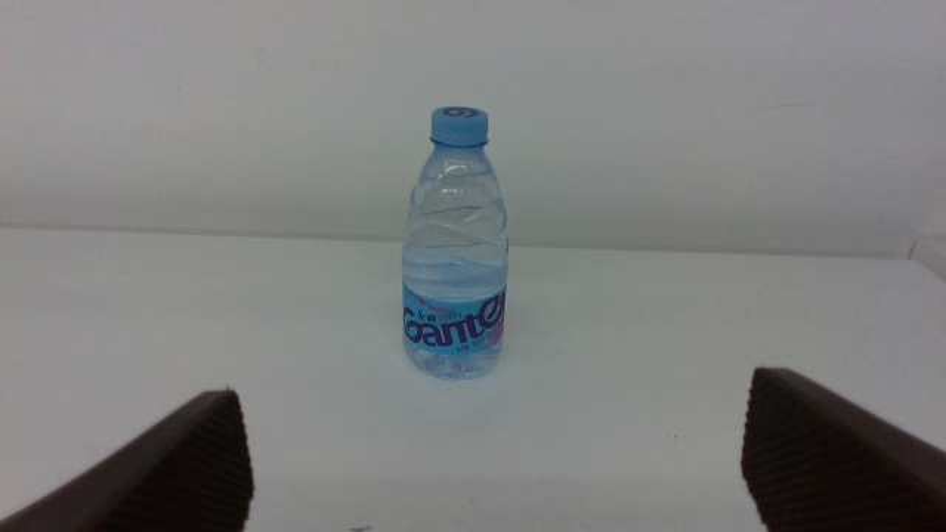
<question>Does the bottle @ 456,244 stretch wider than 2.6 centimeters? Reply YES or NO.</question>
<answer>YES</answer>
